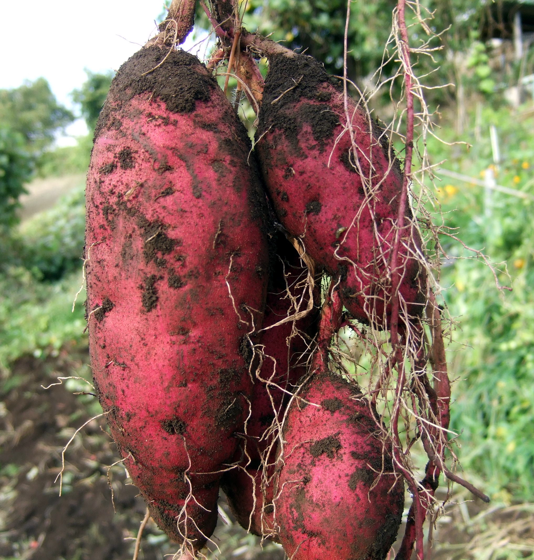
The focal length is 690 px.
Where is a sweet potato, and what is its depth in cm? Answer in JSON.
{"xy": [175, 281], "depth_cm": 27.3}
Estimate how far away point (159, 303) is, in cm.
27.5
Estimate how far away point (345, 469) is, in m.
0.28
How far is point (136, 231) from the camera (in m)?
0.27
